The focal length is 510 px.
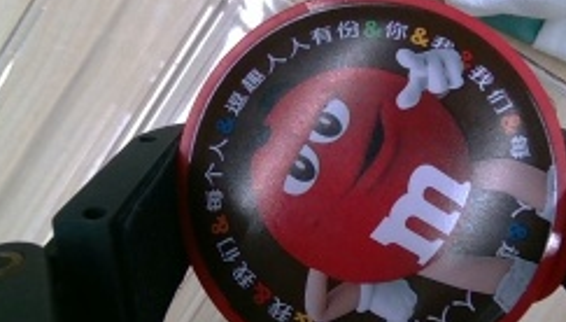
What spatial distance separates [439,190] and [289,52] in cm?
3.1

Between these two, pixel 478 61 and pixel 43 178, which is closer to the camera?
pixel 478 61

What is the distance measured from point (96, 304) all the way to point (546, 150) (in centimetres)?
6.7

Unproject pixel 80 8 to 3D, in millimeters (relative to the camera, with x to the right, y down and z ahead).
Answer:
(-82, -62, 214)

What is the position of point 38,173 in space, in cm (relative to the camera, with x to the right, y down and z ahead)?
(-9.9, 0.5, 21.6)

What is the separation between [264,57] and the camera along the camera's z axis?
80mm

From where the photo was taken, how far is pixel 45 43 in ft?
0.712

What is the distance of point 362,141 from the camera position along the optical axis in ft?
0.252

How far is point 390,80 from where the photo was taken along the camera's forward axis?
7.6 centimetres

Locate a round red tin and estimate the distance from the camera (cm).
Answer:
[376, 185], 7.6 cm

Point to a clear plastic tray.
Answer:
(75,31)

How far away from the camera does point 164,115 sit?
0.675ft

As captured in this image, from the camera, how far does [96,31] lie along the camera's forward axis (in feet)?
0.697

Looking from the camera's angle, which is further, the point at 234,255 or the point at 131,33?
the point at 131,33

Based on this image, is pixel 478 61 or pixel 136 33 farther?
pixel 136 33

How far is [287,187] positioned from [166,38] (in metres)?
0.145

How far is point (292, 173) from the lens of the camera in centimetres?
7.9

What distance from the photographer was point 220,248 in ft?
0.268
